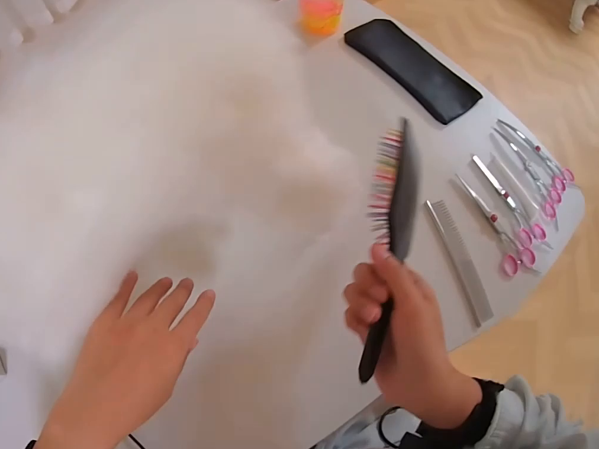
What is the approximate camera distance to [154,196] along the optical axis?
213mm

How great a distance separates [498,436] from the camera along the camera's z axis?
24.0cm

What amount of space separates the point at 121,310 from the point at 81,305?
3.8 cm

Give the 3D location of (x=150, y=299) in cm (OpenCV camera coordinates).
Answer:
(-12.1, 6.1, 27.4)

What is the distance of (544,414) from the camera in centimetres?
25.0

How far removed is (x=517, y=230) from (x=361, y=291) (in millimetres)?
273

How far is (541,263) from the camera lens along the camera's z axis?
1.277ft

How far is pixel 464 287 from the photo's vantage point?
1.241 ft

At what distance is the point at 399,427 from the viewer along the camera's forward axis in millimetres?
351

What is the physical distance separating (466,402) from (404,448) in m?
0.075

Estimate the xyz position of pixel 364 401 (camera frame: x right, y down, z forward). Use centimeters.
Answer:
(7.3, 17.9, 34.0)

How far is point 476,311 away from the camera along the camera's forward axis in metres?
0.368

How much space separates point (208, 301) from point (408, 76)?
40.9 cm

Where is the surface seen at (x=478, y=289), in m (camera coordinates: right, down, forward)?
(0.208, 0.069, 0.378)

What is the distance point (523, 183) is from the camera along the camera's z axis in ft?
1.397

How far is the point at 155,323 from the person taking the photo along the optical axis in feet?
0.797
